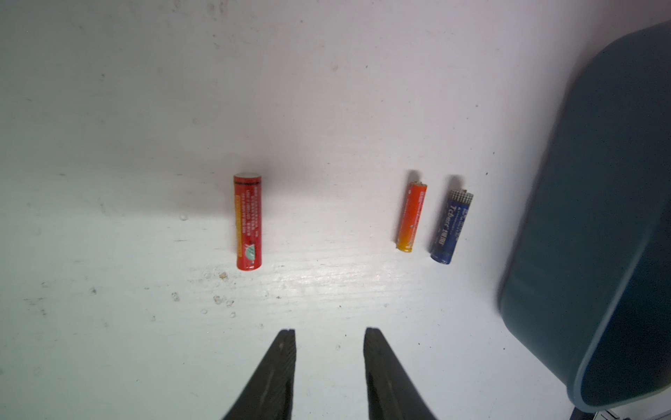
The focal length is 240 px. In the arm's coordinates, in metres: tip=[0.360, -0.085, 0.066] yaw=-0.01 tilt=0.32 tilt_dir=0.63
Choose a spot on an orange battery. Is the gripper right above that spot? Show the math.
Orange battery: pixel (412, 218)
Spot straight below the gripper: (309, 267)
Offset right in the image ≈ 0.064 m
Offset up in the image ≈ 0.028 m
Image right, in the arm's axes = (cos(yaw), sin(yaw)) = (cos(-0.01), sin(-0.01)) = (1.000, -0.010)
Image up, in the arm's axes = (-sin(yaw), cos(yaw)) = (0.010, 1.000)
Move = offset right * image right + offset up * image up = 0.064 * (1.000, -0.010) + 0.028 * (0.010, 1.000) = (0.064, 0.027) m
Target = tip + move = (0.360, -0.085) + (0.064, 0.027) = (0.424, -0.058) m
Distance to move = sqrt(0.064^2 + 0.027^2) = 0.069 m
Lined up (within 0.02 m)? 0.069 >= 0.02, so no
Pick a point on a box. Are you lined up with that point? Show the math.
Box: pixel (610, 218)
Spot straight below the gripper: (309, 267)
Offset right in the image ≈ 0.164 m
Offset up in the image ≈ 0.033 m
Image right, in the arm's axes = (cos(yaw), sin(yaw)) = (cos(-0.01), sin(-0.01)) = (1.000, -0.010)
Image up, in the arm's axes = (-sin(yaw), cos(yaw)) = (0.010, 1.000)
Move = offset right * image right + offset up * image up = 0.164 * (1.000, -0.010) + 0.033 * (0.010, 1.000) = (0.164, 0.031) m
Target = tip + move = (0.360, -0.085) + (0.164, 0.031) = (0.524, -0.054) m
Distance to move = sqrt(0.164^2 + 0.031^2) = 0.167 m
Lined up (within 0.02 m)? 0.167 >= 0.02, so no
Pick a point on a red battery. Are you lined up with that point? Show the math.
Red battery: pixel (247, 222)
Spot straight below the gripper: (309, 267)
Offset right in the image ≈ -0.033 m
Offset up in the image ≈ 0.035 m
Image right, in the arm's axes = (cos(yaw), sin(yaw)) = (cos(-0.01), sin(-0.01)) = (1.000, -0.010)
Image up, in the arm's axes = (-sin(yaw), cos(yaw)) = (0.010, 1.000)
Move = offset right * image right + offset up * image up = -0.033 * (1.000, -0.010) + 0.035 * (0.010, 1.000) = (-0.033, 0.035) m
Target = tip + move = (0.360, -0.085) + (-0.033, 0.035) = (0.327, -0.050) m
Distance to move = sqrt((-0.033)^2 + 0.035^2) = 0.048 m
Lined up (within 0.02 m)? 0.048 >= 0.02, so no
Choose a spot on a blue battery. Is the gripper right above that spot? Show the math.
Blue battery: pixel (452, 226)
Spot straight below the gripper: (309, 267)
Offset right in the image ≈ 0.094 m
Offset up in the image ≈ 0.020 m
Image right, in the arm's axes = (cos(yaw), sin(yaw)) = (cos(-0.01), sin(-0.01)) = (1.000, -0.010)
Image up, in the arm's axes = (-sin(yaw), cos(yaw)) = (0.010, 1.000)
Move = offset right * image right + offset up * image up = 0.094 * (1.000, -0.010) + 0.020 * (0.010, 1.000) = (0.094, 0.019) m
Target = tip + move = (0.360, -0.085) + (0.094, 0.019) = (0.454, -0.066) m
Distance to move = sqrt(0.094^2 + 0.019^2) = 0.096 m
Lined up (within 0.02 m)? 0.096 >= 0.02, so no
